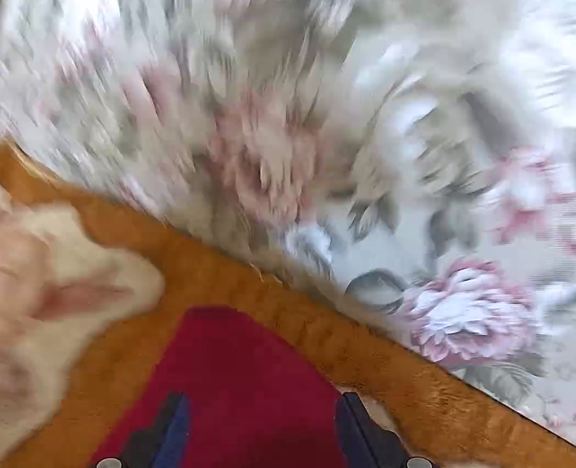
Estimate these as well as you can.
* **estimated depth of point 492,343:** 172 millimeters.
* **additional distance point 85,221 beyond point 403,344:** 66 millimeters.
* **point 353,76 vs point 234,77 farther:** Point 234,77.
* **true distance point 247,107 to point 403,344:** 183 millimeters.
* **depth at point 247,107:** 197 millimeters.
